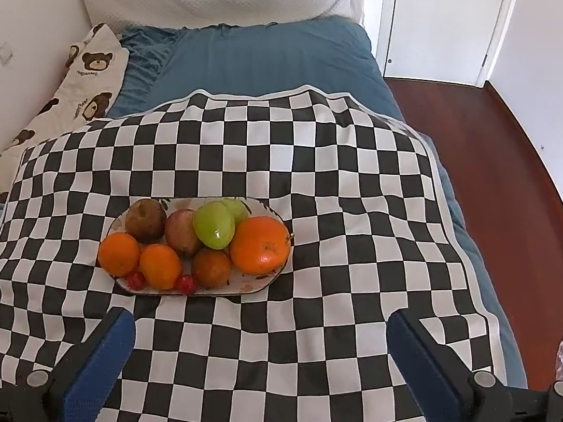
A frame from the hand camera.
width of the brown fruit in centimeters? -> Around 5.2 cm
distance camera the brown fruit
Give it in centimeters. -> Around 40.6 cm
